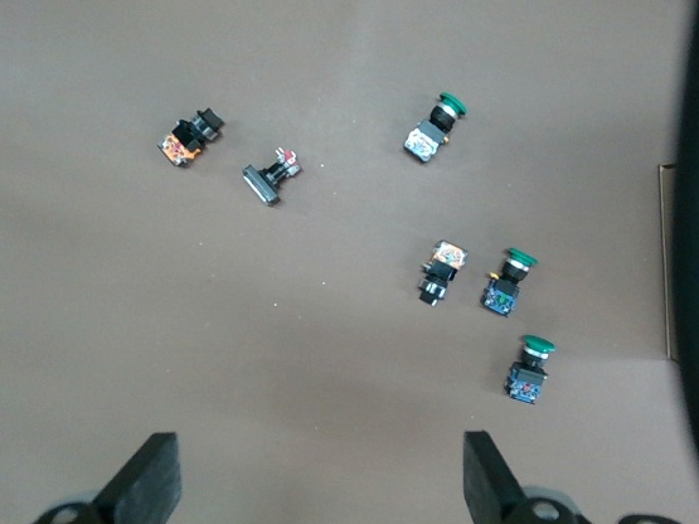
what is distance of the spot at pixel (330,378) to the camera 0.626m
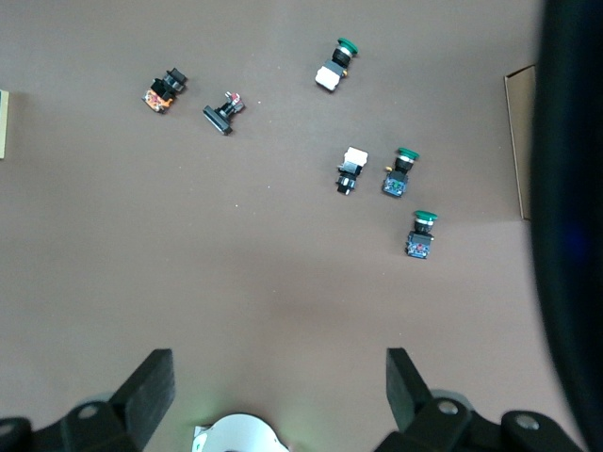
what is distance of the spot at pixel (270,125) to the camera 0.631m
